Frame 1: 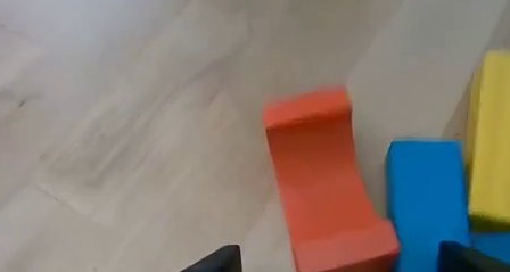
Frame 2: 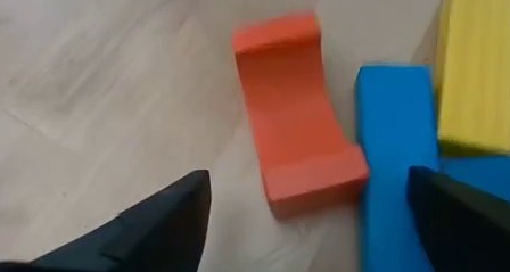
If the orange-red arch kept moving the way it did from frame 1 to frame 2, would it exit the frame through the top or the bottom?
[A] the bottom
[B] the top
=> B
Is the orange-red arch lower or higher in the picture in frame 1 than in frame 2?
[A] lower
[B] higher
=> A
